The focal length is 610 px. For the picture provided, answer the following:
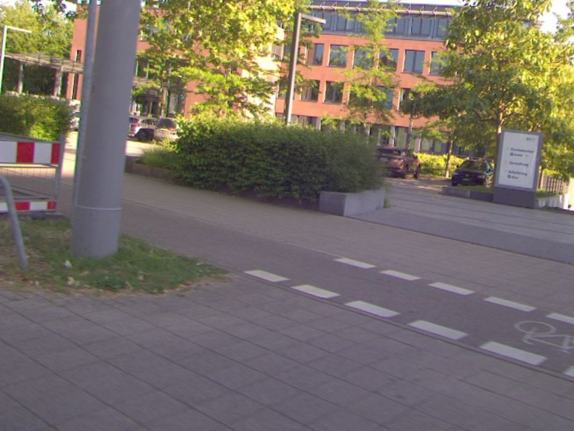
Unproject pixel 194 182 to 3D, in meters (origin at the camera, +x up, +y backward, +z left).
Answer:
(0.77, -14.88, 2.08)

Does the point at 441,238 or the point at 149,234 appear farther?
the point at 441,238

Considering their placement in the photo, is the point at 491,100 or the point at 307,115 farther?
the point at 307,115

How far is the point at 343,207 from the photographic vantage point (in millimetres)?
11984

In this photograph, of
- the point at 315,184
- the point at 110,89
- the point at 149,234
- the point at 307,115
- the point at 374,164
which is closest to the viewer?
the point at 110,89

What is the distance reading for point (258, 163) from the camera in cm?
1347

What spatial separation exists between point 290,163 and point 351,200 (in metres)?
1.56

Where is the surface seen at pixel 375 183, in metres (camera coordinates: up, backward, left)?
(0.70, -13.68, -2.03)

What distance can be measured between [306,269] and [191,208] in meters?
4.91

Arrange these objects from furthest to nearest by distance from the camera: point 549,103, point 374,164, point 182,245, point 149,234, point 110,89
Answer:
point 549,103
point 374,164
point 149,234
point 182,245
point 110,89

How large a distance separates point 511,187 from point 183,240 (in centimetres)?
1413

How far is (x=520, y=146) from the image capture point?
19.2 metres

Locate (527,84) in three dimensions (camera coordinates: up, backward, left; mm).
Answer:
(4867, -22177, -9298)

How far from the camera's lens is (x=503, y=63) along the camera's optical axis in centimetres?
2097

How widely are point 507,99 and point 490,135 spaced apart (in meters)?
4.05

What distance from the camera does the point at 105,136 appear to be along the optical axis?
21.0 ft

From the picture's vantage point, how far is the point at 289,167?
42.3ft

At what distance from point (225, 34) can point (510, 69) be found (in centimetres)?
1233

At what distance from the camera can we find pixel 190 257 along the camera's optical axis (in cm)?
730

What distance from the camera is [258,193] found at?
44.8 ft

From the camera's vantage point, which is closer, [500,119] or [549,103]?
[549,103]

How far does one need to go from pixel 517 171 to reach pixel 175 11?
1149 centimetres

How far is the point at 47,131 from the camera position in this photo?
23.2 meters
